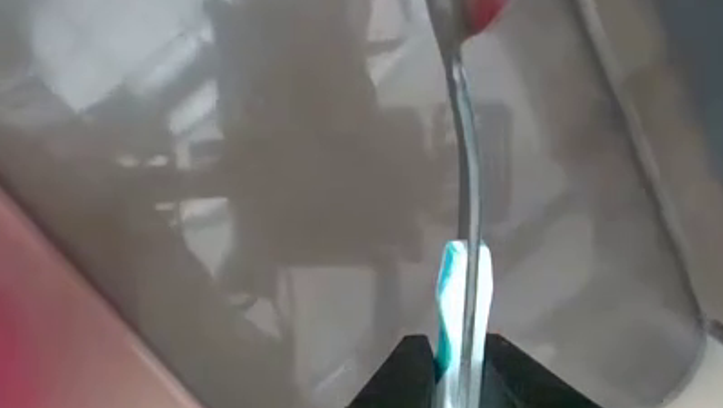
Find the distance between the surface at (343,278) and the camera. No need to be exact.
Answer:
5 inches
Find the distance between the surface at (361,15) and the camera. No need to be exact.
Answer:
5 inches
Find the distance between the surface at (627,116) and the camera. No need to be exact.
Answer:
5 inches
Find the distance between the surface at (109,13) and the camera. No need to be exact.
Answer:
5 inches
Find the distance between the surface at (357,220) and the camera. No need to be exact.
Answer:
5 inches
